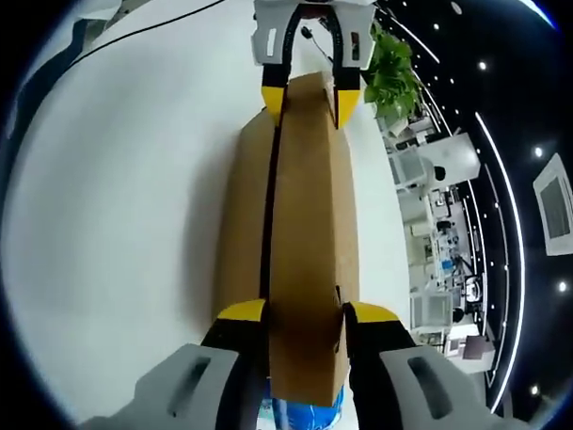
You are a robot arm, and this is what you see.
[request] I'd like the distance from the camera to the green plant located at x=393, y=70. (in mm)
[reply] 412mm
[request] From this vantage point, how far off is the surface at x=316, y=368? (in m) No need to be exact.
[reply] 0.09m
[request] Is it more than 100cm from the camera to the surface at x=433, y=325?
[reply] Yes
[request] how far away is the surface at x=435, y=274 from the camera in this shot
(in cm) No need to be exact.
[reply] 204cm
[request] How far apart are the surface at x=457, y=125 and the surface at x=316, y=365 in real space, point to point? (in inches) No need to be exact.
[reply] 235in
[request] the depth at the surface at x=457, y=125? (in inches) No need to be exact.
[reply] 130in
